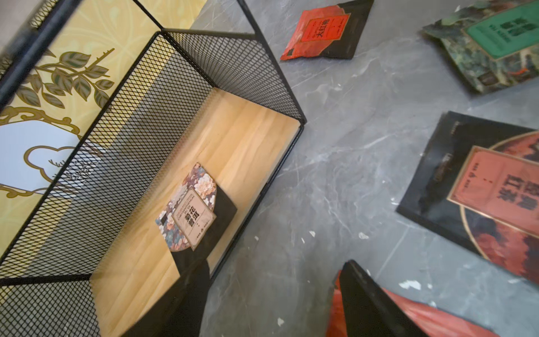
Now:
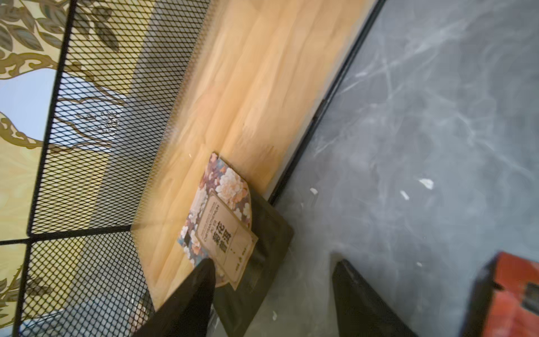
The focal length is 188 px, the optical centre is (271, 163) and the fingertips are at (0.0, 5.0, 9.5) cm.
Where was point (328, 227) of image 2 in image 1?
[263, 263]
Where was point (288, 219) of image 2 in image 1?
[238, 259]
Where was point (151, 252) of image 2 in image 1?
[112, 300]
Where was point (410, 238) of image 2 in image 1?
[305, 266]
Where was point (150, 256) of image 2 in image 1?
[110, 304]
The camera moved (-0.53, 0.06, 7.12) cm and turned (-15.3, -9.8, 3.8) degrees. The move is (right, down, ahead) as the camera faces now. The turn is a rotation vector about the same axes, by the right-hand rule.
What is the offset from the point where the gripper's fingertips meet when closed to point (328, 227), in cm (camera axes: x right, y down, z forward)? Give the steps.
Same point in image 1: (263, 263)
Lens distortion: small
With the camera's turn undone = (263, 263) rotated by (15.3, 9.8, -3.8) degrees = (299, 205)
Shift in x = 299 - 328 = -29 px
Pixels from centre = 299 - 271 = 28 px
Depth = (focal length * move right - pixels from centre * move ahead) / shift = (188 * (-0.53) - 28 * 7.12) / (-29) = (-99.64 - 199.36) / (-29) = -299 / (-29) = 10.3 cm
Right of the camera ~ 3.1 cm
Down from the camera ~ 3.3 cm
Offset = (right, down, depth) - fingertips = (3.1, 3.3, 10.3) - (0.0, 5.0, 9.5) = (3.1, -1.7, 0.8) cm
Between the fingers? maybe
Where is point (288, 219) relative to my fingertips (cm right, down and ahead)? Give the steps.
Same point in image 1: (238, 259)
Lens distortion: small, but non-square pixels can throw off triangulation
Depth ~ 11.9 cm
Right of the camera ~ 1.1 cm
Down from the camera ~ 3.3 cm
Offset = (right, down, depth) - fingertips = (1.1, 3.3, 11.9) - (0.0, 5.0, 9.5) = (1.1, -1.7, 2.4) cm
Between the fingers? no
